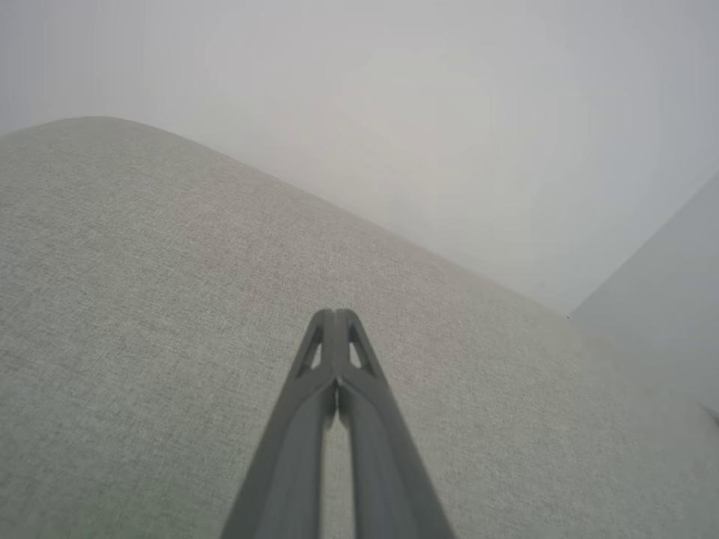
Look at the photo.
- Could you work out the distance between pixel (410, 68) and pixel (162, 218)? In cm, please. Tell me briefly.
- Pixel (410, 68) and pixel (162, 218) sit about 41.2 cm from each other.
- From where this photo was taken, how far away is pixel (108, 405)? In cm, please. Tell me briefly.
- Pixel (108, 405) has a depth from the camera of 16.4 cm.
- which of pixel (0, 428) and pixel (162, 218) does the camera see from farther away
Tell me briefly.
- Comparing pixel (162, 218) and pixel (0, 428), the more distant object is pixel (162, 218).
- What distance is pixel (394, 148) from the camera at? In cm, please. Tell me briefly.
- Seen from the camera, pixel (394, 148) lies at a depth of 57.3 cm.
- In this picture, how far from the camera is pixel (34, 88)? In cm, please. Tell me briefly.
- From the viewpoint of this photo, pixel (34, 88) is 55.9 cm away.
